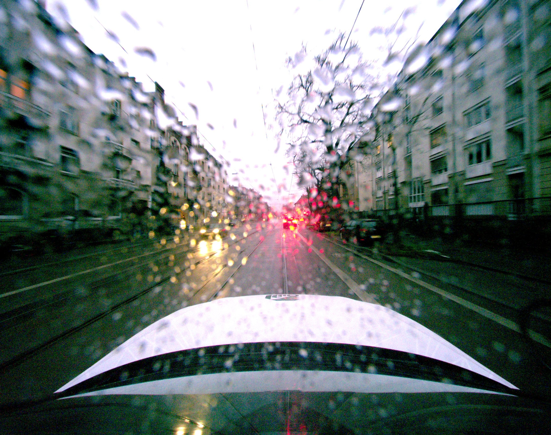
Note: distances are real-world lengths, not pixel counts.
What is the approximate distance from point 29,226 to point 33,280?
41.6ft

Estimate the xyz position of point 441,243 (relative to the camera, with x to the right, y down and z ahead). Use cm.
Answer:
(802, 133, 1019)

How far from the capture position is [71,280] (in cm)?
557

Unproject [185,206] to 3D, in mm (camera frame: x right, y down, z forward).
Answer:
(-16562, -1746, 36418)

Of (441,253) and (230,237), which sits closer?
(441,253)

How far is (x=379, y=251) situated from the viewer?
889cm

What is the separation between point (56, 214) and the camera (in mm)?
13101

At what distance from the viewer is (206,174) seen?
46641mm

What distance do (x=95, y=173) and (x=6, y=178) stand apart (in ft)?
21.0

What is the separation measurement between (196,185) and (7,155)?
29.7 m

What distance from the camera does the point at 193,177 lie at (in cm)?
4054

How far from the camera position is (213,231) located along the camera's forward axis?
16.9m

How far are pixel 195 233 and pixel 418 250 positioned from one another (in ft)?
70.5

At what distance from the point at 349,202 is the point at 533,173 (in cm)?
3328

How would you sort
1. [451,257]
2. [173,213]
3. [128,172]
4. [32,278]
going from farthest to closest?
[173,213], [128,172], [451,257], [32,278]

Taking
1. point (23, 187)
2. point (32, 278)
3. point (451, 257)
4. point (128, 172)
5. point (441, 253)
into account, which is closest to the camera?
point (32, 278)

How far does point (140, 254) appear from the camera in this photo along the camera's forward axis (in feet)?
31.5

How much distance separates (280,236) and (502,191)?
1554 cm

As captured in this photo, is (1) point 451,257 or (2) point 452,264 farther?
(1) point 451,257

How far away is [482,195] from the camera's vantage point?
15370mm

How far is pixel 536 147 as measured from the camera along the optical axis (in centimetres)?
1208

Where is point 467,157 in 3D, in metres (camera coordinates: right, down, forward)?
(18.70, -5.77, 20.52)
